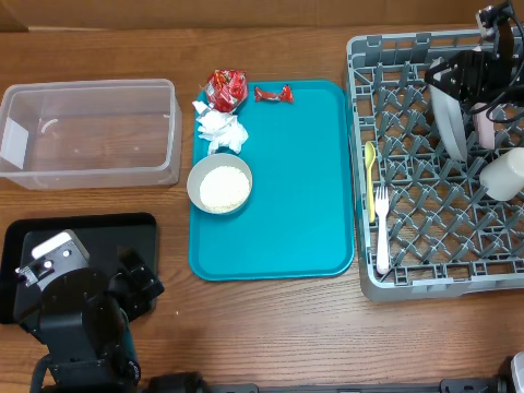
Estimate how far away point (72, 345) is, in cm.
41.9
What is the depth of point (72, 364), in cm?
43.0
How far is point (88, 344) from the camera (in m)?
0.42
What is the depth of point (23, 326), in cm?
54.0
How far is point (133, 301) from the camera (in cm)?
56.8
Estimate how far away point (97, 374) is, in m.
0.44
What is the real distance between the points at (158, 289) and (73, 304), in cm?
17.8
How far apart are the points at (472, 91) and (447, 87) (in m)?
0.05
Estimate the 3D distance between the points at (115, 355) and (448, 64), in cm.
55.7
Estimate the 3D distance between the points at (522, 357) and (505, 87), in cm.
36.1
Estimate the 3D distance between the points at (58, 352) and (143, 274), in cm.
16.7
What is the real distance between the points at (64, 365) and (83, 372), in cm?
1.7
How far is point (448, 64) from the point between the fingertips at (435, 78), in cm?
5.7
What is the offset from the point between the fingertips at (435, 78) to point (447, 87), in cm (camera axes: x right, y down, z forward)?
0.6, 2.6, -5.1
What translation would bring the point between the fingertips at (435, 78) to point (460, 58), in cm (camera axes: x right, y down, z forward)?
1.7, -0.8, -7.9
